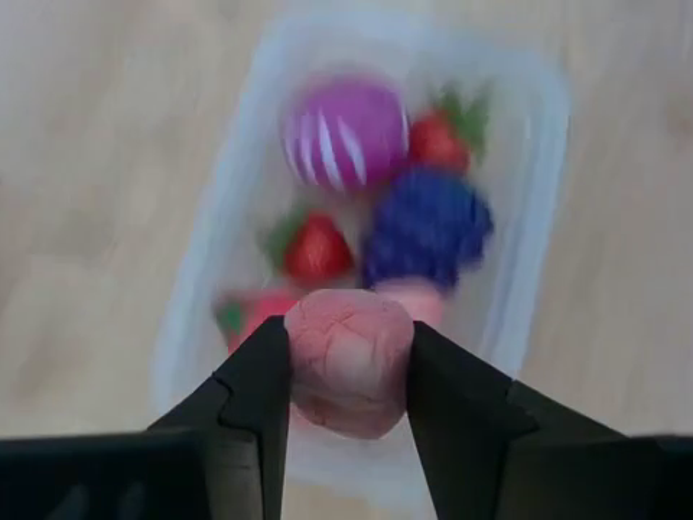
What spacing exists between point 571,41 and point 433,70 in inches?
2.89

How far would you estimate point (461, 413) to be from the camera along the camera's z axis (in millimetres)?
73

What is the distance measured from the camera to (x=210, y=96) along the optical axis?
0.766 ft

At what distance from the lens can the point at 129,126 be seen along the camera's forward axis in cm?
22.8

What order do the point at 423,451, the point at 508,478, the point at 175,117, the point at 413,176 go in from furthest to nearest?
the point at 175,117 > the point at 413,176 > the point at 423,451 > the point at 508,478

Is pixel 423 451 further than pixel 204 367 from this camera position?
No

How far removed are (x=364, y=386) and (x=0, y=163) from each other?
0.753 ft

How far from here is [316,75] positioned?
0.238 metres

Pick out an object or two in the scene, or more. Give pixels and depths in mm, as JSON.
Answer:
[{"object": "magenta striped ball", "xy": [347, 130], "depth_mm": 182}, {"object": "dark purple berry", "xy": [428, 231], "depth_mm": 179}]

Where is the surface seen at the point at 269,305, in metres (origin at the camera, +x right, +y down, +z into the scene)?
(-0.029, 0.017, 0.173)

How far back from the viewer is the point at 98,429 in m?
0.201

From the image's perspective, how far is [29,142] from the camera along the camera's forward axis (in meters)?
0.224

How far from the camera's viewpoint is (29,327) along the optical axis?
0.679 ft

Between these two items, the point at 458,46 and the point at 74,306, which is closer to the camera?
the point at 74,306

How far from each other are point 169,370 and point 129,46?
168 mm

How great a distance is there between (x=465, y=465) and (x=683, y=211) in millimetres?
222

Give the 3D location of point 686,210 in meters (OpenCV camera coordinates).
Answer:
(0.162, -0.024, 0.234)

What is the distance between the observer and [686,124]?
243 mm
